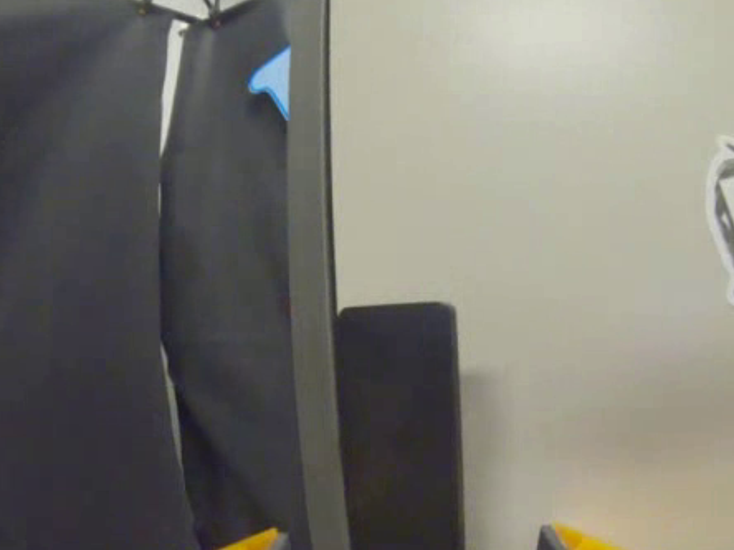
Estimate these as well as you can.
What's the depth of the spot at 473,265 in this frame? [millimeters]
162

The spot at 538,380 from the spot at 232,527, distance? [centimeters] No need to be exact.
95

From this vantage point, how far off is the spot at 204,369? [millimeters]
915

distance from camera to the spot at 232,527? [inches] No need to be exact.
35

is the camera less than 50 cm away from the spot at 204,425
no

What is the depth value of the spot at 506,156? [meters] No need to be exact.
0.16

